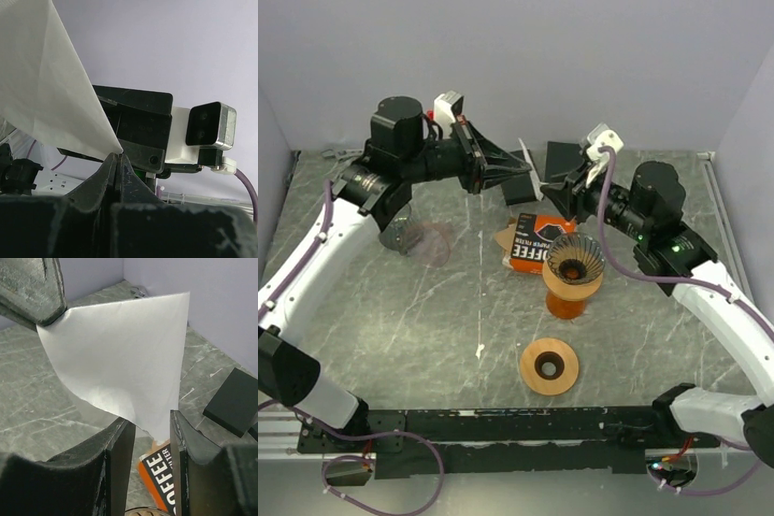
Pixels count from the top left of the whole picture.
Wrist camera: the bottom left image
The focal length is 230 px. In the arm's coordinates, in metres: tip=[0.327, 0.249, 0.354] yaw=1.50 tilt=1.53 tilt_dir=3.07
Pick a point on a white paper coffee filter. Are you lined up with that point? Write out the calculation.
White paper coffee filter: at (128, 360)
Going straight down, the gripper lands at: (148, 511)
Error right in the image ≈ -0.012 m
Error up in the image ≈ -0.001 m
Image right, in the arm's axes = (cos(yaw), sin(yaw)) = (cos(1.50), sin(1.50)) = (0.071, 0.997)
Image up, in the arm's axes = (-sin(yaw), cos(yaw)) = (-0.997, 0.071)
Move = error right * image right + error up * image up = -0.012 * (0.071, 0.997) + (-0.001) * (-0.997, 0.071) = (0.000, -0.012) m
Goal = tip + move = (0.327, 0.249) + (0.000, -0.012) = (0.327, 0.237) m
Distance to move = sqrt(0.000^2 + (-0.012)^2) = 0.012 m
Lined up (within 0.02 m)? 0.012 < 0.02, so yes
